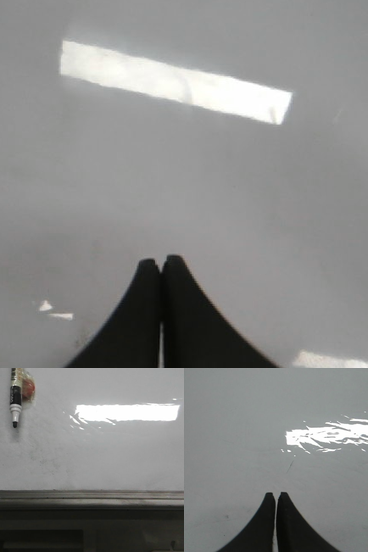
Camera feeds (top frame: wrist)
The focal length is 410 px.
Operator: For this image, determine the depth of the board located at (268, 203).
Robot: approx. 203 millimetres
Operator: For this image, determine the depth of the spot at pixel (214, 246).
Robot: approx. 193 millimetres
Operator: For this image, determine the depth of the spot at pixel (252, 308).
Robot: approx. 192 millimetres
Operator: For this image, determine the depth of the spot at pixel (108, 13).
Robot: approx. 210 millimetres
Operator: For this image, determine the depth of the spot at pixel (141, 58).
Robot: approx. 207 millimetres
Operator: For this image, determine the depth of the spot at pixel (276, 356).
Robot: approx. 191 millimetres
